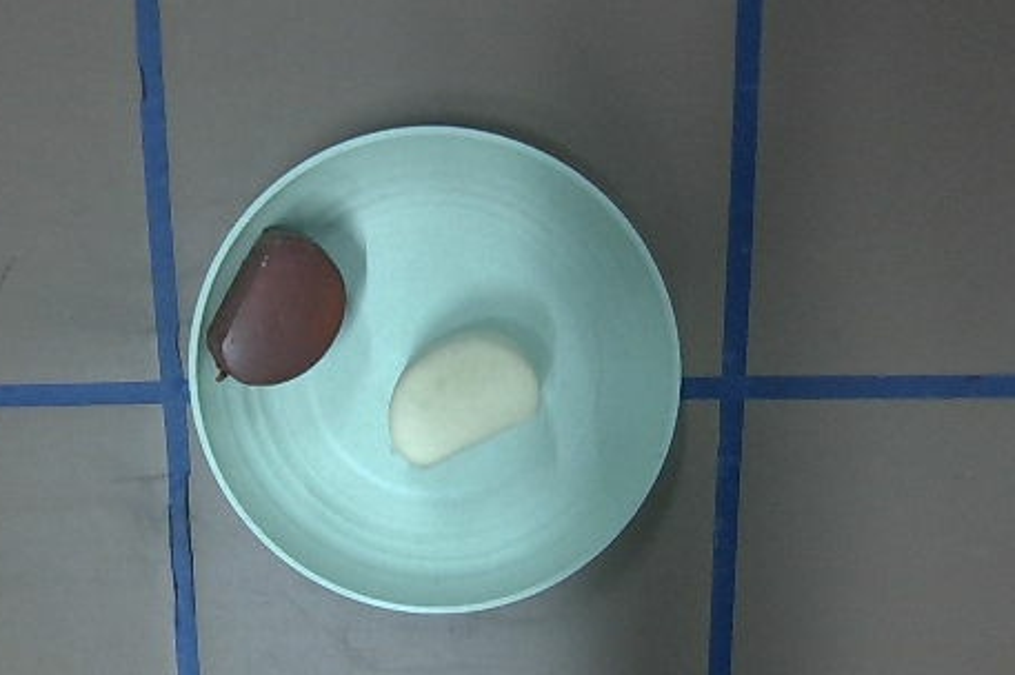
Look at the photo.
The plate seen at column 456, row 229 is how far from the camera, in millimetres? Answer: about 425 millimetres
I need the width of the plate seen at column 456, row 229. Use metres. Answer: about 0.198 metres
